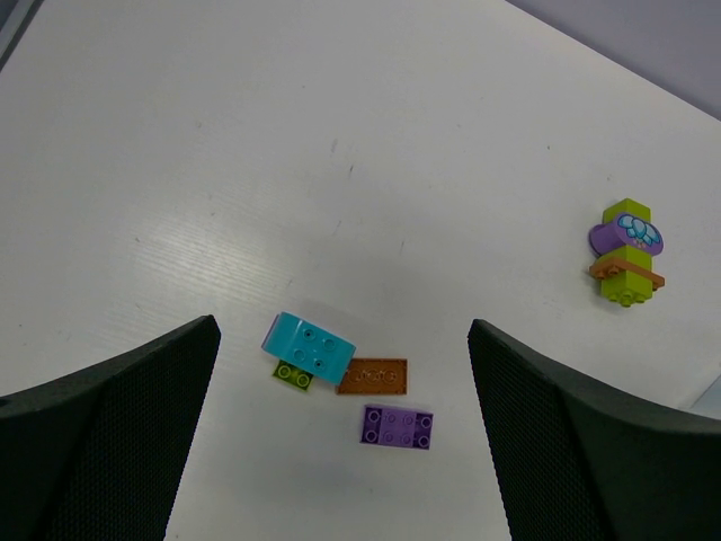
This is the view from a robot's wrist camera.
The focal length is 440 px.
Input: Between the purple brick @ x=397, y=426 and the cyan brick @ x=310, y=344, which sits closer to the robot's fingertips?
Output: cyan brick
Input: Going sideways, which direction moves the gripper away from the orange plate @ x=372, y=375: right or left?
Output: left
